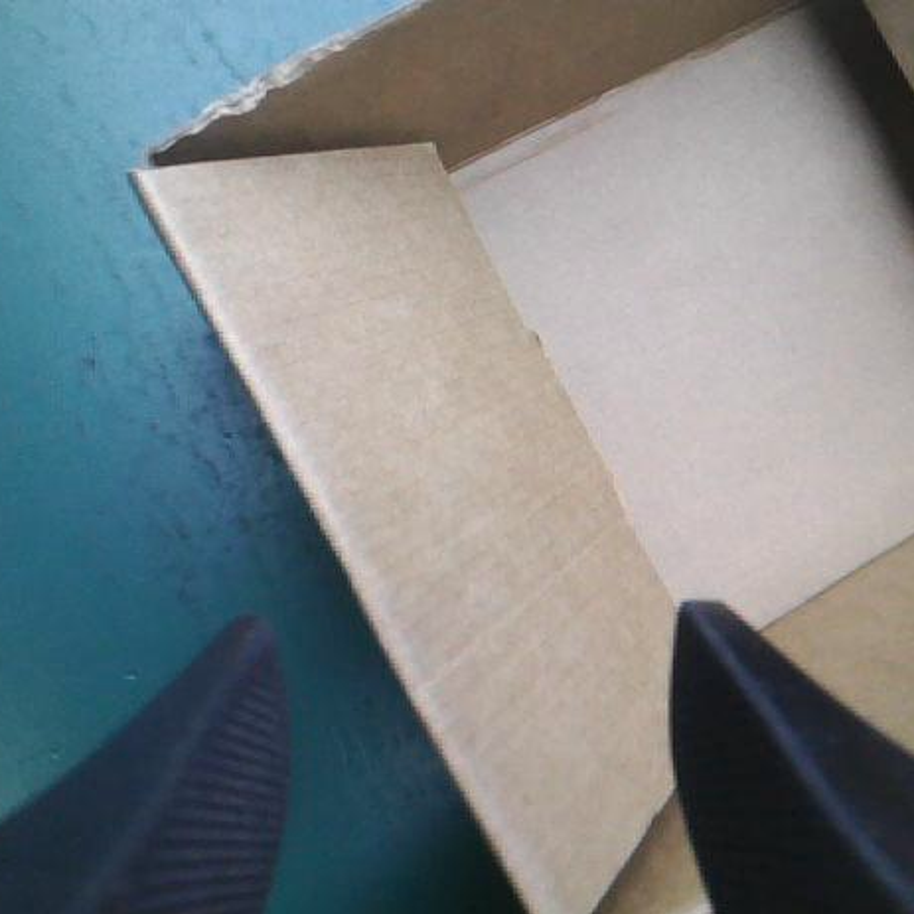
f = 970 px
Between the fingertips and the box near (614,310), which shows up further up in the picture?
the box near (614,310)

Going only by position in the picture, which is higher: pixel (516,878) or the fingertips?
the fingertips

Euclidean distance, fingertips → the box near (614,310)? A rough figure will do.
21 centimeters

